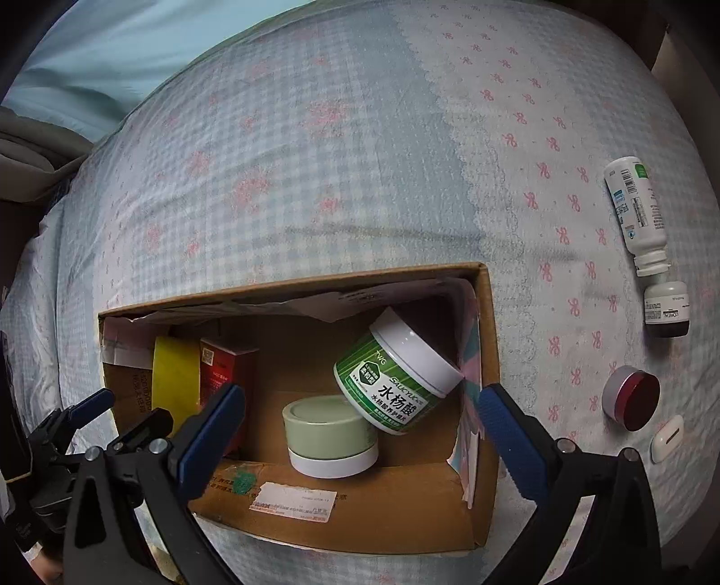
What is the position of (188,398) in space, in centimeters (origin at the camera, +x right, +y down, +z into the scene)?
(-13.6, 7.1, 17.8)

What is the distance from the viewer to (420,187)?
0.670 ft

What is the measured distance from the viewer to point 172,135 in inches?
11.00

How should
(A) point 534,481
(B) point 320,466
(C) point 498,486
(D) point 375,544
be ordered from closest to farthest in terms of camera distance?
(A) point 534,481, (D) point 375,544, (B) point 320,466, (C) point 498,486

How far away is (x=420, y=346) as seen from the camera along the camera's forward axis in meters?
0.144

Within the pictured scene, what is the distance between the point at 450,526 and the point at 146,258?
0.420 meters

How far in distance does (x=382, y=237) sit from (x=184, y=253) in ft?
0.717

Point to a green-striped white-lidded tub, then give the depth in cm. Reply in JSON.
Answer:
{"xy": [400, 373], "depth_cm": 14.5}

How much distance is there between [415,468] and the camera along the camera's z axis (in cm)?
19.1

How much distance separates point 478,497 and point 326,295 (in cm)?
13.6

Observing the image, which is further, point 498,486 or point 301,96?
point 301,96

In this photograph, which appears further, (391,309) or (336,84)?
(336,84)

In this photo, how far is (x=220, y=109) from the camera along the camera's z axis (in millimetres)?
257

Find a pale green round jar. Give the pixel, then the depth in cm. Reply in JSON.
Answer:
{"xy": [328, 432], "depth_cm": 16.0}

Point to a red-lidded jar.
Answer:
(632, 398)

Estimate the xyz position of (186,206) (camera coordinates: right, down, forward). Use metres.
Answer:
(-0.204, -0.119, 0.261)

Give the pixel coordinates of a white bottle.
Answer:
(635,211)

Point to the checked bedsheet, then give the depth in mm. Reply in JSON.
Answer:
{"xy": [360, 179], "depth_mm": 215}

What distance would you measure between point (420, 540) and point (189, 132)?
1.617 feet

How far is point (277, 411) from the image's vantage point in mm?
229

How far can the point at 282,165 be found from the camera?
232mm

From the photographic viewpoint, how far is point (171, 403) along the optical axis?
169 millimetres
